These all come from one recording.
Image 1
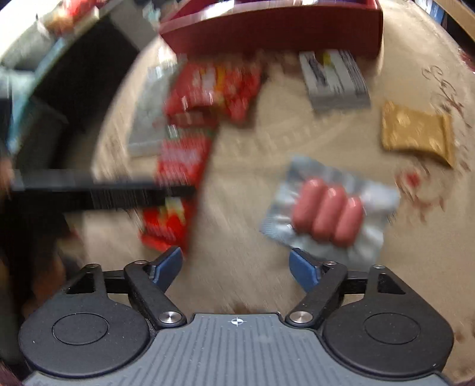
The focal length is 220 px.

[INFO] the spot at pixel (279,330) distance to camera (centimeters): 5.1
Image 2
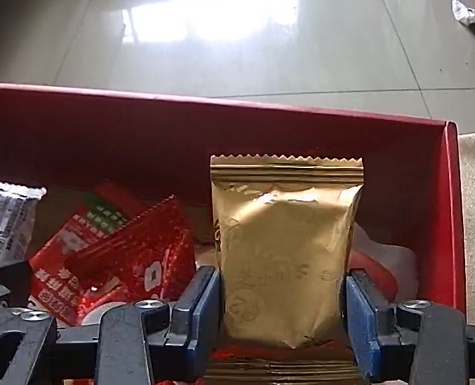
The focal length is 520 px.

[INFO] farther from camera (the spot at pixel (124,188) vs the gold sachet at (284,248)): spot at pixel (124,188)
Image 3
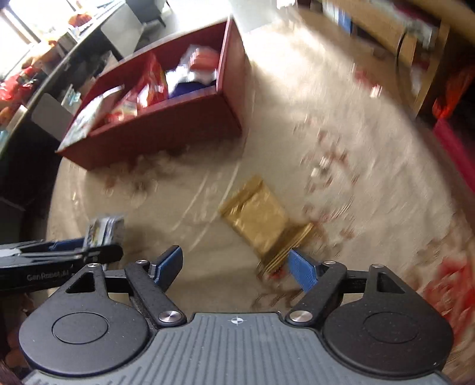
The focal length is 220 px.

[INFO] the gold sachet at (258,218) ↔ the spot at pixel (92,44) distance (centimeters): 110.6
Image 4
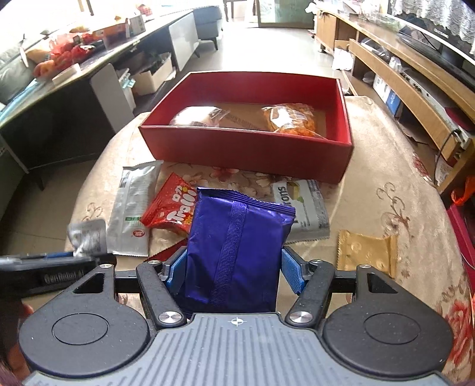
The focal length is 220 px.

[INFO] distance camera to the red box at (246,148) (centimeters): 25.9
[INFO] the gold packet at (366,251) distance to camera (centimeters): 20.5
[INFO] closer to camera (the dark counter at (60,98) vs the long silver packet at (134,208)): long silver packet
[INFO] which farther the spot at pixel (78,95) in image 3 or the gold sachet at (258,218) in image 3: spot at pixel (78,95) in image 3
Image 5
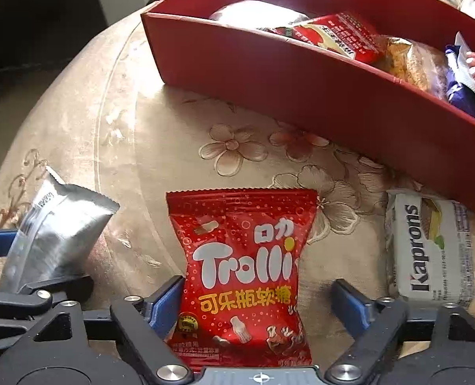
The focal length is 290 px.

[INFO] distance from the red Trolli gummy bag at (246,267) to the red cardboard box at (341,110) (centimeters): 10.4
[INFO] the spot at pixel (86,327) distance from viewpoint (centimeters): 7.7
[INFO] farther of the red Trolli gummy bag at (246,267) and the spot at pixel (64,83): spot at pixel (64,83)
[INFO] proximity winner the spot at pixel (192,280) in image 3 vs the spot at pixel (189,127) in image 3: spot at pixel (192,280) in image 3
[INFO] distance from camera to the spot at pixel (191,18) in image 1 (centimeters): 25.5
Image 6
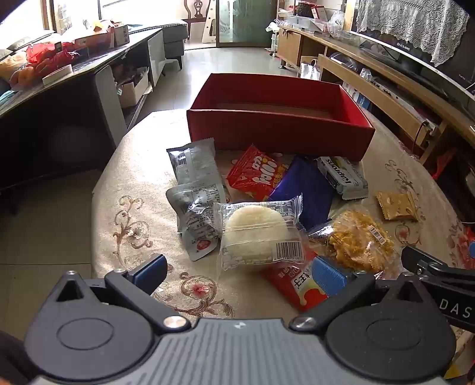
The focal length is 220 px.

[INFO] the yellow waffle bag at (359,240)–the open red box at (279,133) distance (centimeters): 18.0
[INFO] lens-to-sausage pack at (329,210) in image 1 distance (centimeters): 14.3
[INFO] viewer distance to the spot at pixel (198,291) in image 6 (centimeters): 20.0
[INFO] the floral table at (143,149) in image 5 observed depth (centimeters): 19.5
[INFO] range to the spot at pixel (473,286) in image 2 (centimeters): 23.2
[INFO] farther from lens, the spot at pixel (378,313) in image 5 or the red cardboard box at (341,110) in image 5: red cardboard box at (341,110) in image 5
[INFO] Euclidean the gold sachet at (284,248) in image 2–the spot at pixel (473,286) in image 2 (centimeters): 13.9
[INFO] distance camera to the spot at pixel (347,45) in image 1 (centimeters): 17.0
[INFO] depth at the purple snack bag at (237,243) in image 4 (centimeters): 12.5
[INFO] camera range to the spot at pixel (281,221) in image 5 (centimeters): 12.8
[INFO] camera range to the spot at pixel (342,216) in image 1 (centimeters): 14.0
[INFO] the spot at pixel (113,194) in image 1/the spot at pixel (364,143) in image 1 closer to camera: spot at pixel (113,194) in image 1
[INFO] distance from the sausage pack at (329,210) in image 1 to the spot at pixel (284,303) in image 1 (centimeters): 7.7
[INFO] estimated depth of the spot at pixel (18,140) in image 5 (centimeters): 21.7
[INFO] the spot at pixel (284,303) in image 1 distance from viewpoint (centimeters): 15.1
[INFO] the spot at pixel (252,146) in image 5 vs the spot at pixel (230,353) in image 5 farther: spot at pixel (252,146) in image 5
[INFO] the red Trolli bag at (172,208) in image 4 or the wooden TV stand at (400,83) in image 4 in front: red Trolli bag
